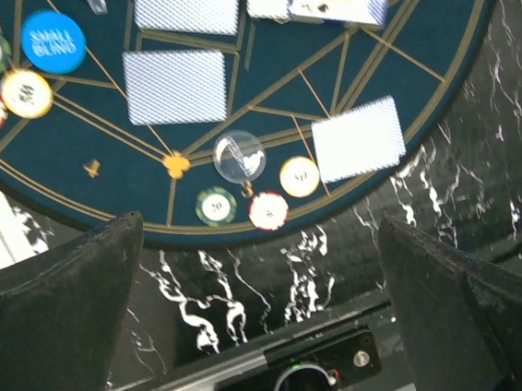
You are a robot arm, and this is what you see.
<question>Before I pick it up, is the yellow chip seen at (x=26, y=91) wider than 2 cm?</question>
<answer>yes</answer>
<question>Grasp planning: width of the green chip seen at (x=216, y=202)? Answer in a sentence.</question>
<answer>The span of the green chip seen at (x=216, y=202) from edge to edge is 3.9 cm.</answer>
